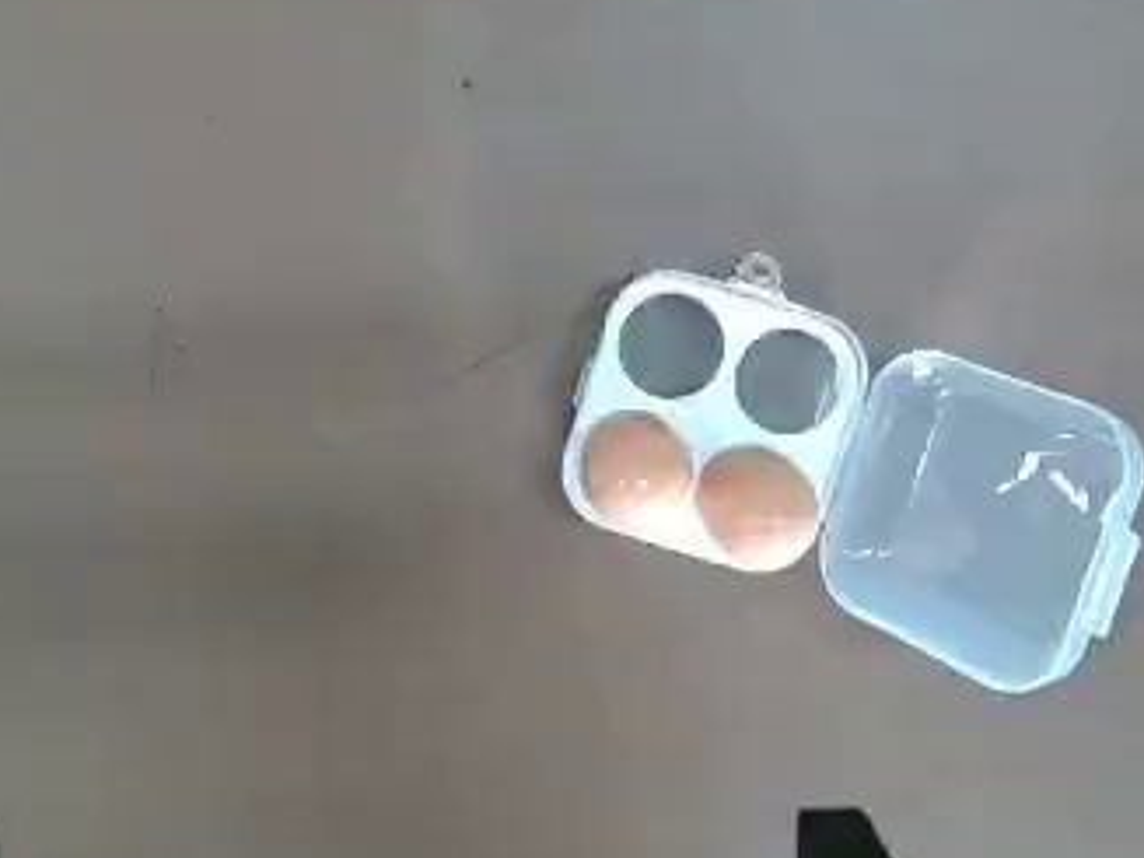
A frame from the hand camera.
Input: How wide is the brown egg at [753, 499] from the gripper's point of view?
Output: Roughly 3.9 cm
Input: Camera distance of the brown egg at [753, 499]?
Output: Roughly 48.7 cm
